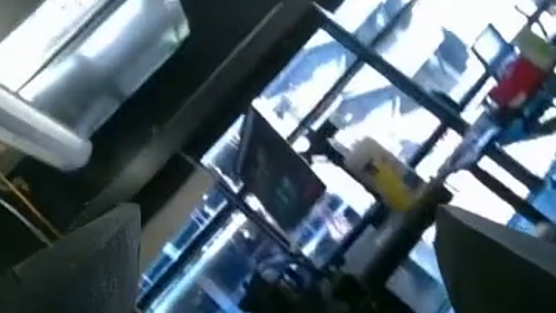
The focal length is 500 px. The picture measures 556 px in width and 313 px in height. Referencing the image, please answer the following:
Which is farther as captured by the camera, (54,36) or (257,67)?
(257,67)

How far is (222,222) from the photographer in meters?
3.391

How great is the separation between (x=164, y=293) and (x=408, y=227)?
98.01 inches

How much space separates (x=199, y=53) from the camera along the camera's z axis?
3202 millimetres

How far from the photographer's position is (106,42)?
280.3 centimetres

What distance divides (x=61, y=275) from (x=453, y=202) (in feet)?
4.769

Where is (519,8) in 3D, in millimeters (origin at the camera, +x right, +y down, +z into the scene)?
(1526, -941, 3222)

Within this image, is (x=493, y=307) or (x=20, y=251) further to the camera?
(x=20, y=251)

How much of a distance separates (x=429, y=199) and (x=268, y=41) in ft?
6.994

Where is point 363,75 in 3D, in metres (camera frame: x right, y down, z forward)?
(0.550, -0.532, 3.293)

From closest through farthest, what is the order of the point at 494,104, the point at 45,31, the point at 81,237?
the point at 81,237 → the point at 45,31 → the point at 494,104

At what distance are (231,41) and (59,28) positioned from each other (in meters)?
1.060

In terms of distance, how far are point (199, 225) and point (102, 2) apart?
150.9 centimetres

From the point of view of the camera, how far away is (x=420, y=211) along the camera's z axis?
129.8cm

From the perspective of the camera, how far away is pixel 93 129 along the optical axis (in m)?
3.215

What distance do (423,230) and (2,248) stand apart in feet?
9.219

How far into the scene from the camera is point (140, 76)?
3247 millimetres

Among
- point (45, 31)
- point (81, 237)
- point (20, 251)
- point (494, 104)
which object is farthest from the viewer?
point (20, 251)

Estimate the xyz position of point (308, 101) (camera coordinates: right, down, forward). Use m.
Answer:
(0.199, -0.365, 3.319)

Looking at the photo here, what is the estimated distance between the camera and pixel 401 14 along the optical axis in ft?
10.843

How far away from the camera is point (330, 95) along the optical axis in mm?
3309

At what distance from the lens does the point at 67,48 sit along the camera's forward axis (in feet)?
8.745
